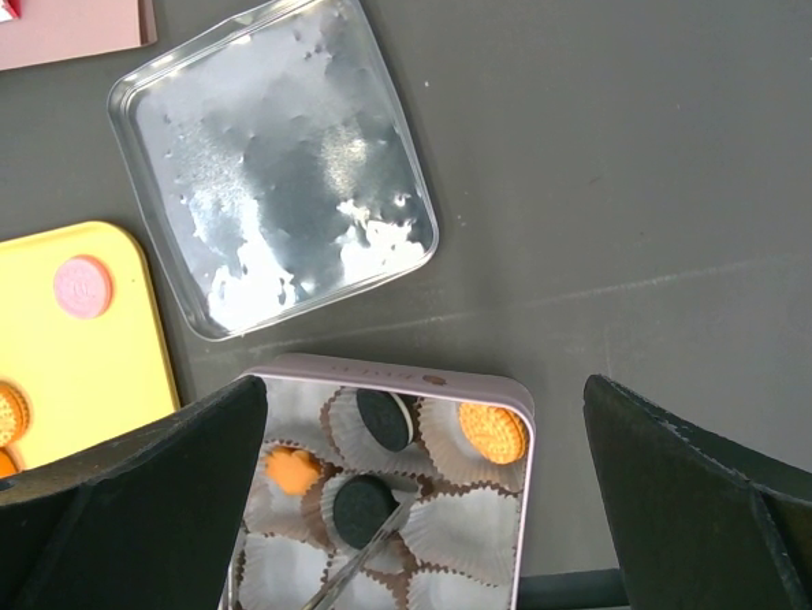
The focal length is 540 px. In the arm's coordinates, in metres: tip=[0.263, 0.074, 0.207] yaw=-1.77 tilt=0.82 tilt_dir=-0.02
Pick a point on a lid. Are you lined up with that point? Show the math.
Lid: pixel (265, 141)
Where the gripper would land if lowered vertically: (484, 326)
Error right in the picture ≈ -0.144 m
Error up in the picture ≈ 0.118 m
Picture right, in the arm's axes = (cos(yaw), sin(yaw)) = (cos(-1.77), sin(-1.77)) = (-0.198, -0.980)
Picture up, in the arm's axes = (-sin(yaw), cos(yaw)) = (0.980, -0.198)
Move = error right * picture right + error up * picture up = -0.144 * (-0.198, -0.980) + 0.118 * (0.980, -0.198) = (0.144, 0.118) m
Goal = tip + move = (0.263, 0.074) + (0.144, 0.118) = (0.407, 0.192) m
Distance to move = sqrt(0.144^2 + 0.118^2) = 0.186 m
Lined up (within 0.02 m)? 0.186 >= 0.02, so no
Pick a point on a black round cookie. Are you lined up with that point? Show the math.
Black round cookie: pixel (365, 501)
Where the gripper would land if lowered vertically: (484, 326)
Error right in the picture ≈ -0.066 m
Error up in the picture ≈ -0.105 m
Picture right, in the arm's axes = (cos(yaw), sin(yaw)) = (cos(-1.77), sin(-1.77)) = (-0.198, -0.980)
Picture up, in the arm's axes = (-sin(yaw), cos(yaw)) = (0.980, -0.198)
Move = error right * picture right + error up * picture up = -0.066 * (-0.198, -0.980) + (-0.105) * (0.980, -0.198) = (-0.090, 0.085) m
Goal = tip + move = (0.263, 0.074) + (-0.090, 0.085) = (0.173, 0.159) m
Distance to move = sqrt((-0.090)^2 + 0.085^2) = 0.124 m
Lined up (within 0.02 m)? 0.124 >= 0.02, so no
